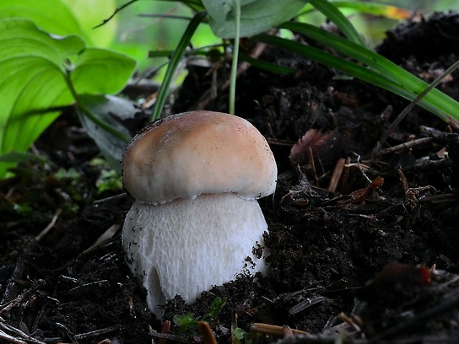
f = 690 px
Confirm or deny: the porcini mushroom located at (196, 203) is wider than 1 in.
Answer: Yes
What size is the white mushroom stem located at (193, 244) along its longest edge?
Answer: 2.1 in
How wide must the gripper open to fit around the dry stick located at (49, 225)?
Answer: 0.1 in
